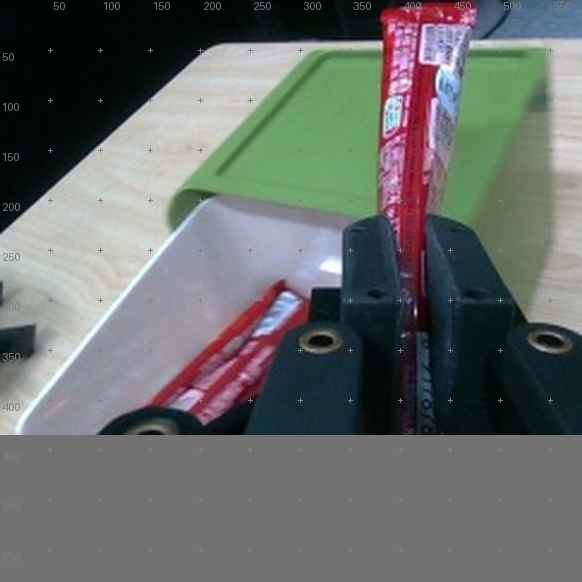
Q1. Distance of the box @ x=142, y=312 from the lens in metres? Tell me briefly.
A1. The depth is 0.241 m.

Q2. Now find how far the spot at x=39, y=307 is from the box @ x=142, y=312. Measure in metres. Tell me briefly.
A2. Just about 0.254 m.

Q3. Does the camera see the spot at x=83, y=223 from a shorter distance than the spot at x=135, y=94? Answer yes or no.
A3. yes

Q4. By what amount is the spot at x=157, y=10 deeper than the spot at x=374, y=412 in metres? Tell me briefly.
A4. Around 1.255 m deeper.

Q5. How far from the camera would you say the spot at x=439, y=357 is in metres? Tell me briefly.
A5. Roughly 0.080 m.

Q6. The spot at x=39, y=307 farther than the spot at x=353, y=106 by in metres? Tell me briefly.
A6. The spot at x=39, y=307 is 0.194 m farther back.

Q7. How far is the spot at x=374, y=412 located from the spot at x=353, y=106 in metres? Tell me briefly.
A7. About 0.199 m.

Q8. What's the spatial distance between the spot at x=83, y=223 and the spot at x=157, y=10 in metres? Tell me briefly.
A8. I'd say 0.969 m.

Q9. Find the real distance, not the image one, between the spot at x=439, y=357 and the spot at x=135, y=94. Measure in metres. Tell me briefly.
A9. It comes to 1.320 m.

